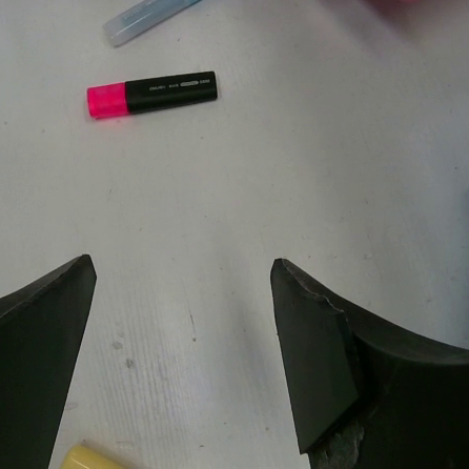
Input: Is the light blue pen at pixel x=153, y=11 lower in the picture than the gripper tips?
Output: no
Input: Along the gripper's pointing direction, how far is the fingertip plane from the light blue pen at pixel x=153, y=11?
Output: approx. 282 mm
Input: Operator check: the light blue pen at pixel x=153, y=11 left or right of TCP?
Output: left
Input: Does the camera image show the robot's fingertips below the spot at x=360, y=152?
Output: yes
